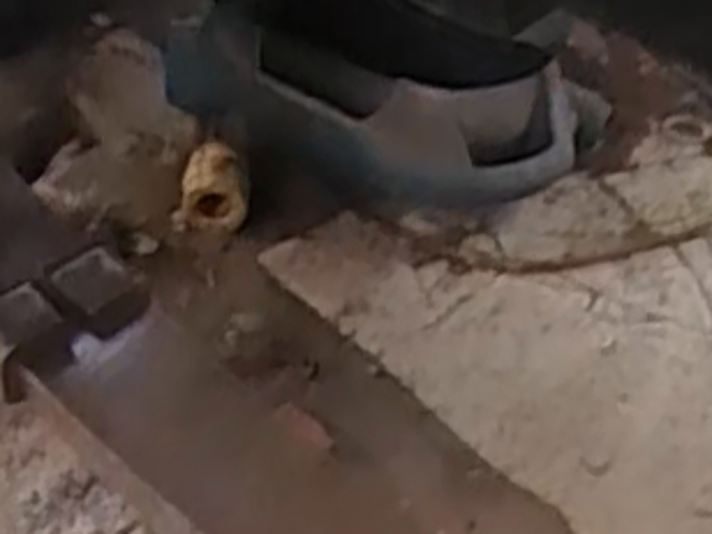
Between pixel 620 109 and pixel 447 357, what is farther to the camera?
pixel 620 109

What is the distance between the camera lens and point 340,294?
3.041 feet

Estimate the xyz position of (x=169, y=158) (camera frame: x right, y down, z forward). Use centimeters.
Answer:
(-13.7, -8.1, 102.2)

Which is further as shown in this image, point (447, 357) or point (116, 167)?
point (116, 167)

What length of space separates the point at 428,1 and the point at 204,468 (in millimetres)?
627

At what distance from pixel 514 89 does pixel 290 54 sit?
6.42 inches

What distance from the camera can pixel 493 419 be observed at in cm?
85.3

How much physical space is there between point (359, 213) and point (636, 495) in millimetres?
295

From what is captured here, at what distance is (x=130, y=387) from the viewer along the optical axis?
1.842 feet

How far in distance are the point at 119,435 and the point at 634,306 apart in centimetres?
47.9

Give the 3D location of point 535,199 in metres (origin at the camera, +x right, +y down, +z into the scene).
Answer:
(0.131, -0.049, 0.987)

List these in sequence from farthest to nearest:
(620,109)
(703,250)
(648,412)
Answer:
1. (620,109)
2. (703,250)
3. (648,412)

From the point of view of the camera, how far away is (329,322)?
909 millimetres

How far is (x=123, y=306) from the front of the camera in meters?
0.580

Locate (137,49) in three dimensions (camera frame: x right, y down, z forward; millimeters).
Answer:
(-167, -167, 1062)

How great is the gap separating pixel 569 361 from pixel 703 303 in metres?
0.114

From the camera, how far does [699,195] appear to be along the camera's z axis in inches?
39.62

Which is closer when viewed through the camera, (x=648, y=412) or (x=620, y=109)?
(x=648, y=412)

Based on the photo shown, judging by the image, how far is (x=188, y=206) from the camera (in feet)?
3.154

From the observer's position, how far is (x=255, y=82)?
996 mm

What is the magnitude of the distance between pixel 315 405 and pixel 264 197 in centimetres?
20.8

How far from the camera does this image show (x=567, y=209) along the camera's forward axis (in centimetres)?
99.4

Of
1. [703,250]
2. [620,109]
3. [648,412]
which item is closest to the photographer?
[648,412]
